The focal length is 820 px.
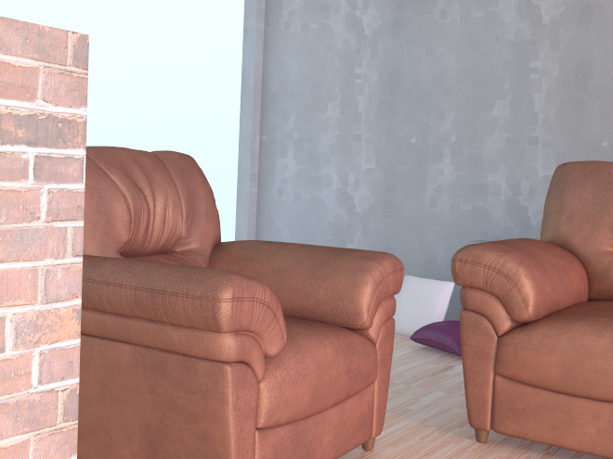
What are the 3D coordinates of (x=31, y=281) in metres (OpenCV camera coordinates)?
(-0.39, 0.07, 1.15)

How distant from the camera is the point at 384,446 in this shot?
2.65 metres

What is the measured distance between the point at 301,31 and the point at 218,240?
2556 millimetres

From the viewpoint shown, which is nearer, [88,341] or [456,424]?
[88,341]

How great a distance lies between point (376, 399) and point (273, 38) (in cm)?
320

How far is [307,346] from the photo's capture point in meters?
2.20

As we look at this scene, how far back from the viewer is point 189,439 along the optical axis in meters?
1.99

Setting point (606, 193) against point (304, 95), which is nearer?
point (606, 193)

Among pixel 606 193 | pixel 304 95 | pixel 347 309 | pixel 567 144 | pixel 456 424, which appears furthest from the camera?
pixel 304 95

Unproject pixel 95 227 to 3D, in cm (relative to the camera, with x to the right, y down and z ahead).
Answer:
(-61, -1, 236)

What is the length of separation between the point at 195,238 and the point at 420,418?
1.04 metres

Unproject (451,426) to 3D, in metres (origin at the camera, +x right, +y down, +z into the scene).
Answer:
(0.51, 0.69, 2.91)

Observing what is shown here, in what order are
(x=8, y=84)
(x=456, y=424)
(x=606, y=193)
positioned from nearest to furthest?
(x=8, y=84)
(x=456, y=424)
(x=606, y=193)

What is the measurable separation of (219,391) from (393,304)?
841 millimetres

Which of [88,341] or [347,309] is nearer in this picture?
[88,341]

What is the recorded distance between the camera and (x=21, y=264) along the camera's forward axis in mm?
1130

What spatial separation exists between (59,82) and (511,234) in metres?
3.57

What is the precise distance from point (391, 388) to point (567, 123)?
1768mm

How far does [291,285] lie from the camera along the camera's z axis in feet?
8.45

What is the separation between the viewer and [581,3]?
164 inches

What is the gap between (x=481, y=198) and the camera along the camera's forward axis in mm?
4503

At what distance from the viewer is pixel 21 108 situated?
1.11 metres

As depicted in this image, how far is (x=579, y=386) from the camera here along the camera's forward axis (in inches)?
98.9
